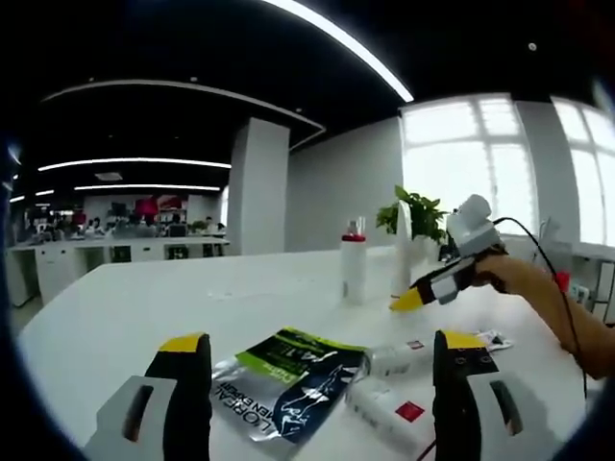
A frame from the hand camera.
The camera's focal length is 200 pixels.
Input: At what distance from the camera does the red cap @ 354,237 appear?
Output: 36.5 centimeters.
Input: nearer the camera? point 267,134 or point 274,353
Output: Point 274,353.
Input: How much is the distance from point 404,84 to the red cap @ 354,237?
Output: 233.6 centimeters.
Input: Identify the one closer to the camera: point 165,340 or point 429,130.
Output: Point 165,340.
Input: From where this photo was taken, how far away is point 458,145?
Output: 173.5 centimeters.
